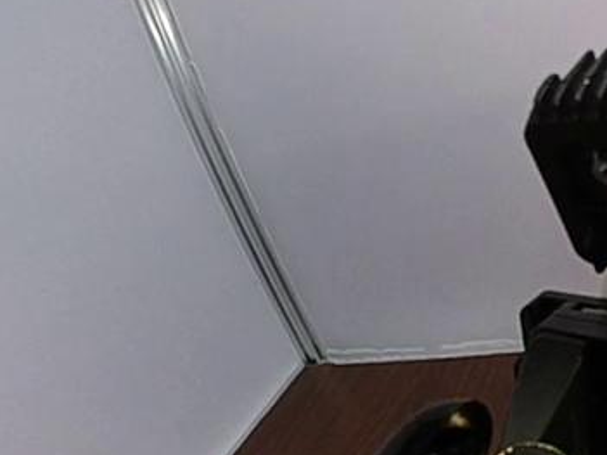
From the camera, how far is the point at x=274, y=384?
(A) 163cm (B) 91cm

B

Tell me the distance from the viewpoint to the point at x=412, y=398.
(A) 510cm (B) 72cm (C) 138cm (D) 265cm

B

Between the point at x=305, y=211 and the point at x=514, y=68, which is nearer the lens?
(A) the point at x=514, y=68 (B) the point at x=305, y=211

A

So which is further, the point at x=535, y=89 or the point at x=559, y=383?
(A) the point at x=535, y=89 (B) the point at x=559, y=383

A

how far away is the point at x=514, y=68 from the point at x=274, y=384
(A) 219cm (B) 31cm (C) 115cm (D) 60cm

D

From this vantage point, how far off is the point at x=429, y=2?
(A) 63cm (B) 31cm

A

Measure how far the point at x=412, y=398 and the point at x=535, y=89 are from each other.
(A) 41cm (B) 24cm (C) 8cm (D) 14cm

A

